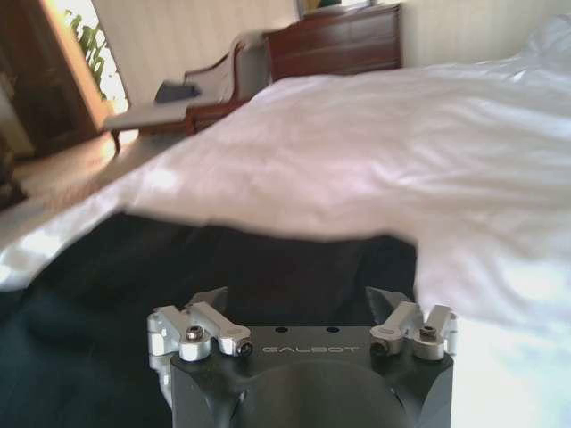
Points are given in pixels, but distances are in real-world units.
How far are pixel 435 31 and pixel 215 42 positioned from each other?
212.5 centimetres

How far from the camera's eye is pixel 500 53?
2.907 m

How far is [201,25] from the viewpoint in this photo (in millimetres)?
3573

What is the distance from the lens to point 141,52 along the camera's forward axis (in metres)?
3.916

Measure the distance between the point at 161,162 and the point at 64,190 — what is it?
262.7 cm

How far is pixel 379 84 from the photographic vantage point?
1231mm

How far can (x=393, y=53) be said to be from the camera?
9.073 feet

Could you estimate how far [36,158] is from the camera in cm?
425.8

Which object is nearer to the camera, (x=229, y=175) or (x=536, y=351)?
(x=536, y=351)

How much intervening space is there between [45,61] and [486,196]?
508.5cm

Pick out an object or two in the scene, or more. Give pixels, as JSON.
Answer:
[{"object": "T-shirt", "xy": [108, 304]}]

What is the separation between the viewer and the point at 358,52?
283.9cm

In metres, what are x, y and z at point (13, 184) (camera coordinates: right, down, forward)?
(-2.240, -0.277, 2.895)

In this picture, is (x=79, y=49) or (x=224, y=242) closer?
(x=224, y=242)

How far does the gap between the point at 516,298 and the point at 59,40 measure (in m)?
5.329

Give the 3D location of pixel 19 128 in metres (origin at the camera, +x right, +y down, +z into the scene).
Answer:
(-3.023, -1.019, 3.986)

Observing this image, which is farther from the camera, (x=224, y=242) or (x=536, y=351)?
(x=224, y=242)

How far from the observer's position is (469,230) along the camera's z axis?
16.42 inches
